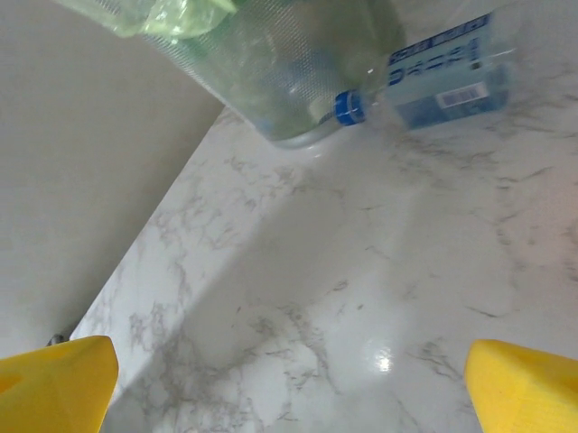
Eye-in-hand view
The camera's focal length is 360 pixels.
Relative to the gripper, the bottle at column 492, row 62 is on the right.
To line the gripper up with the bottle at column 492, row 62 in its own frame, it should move 0.13 meters to the right and 0.07 meters up.
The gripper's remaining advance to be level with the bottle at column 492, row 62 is 0.19 meters.
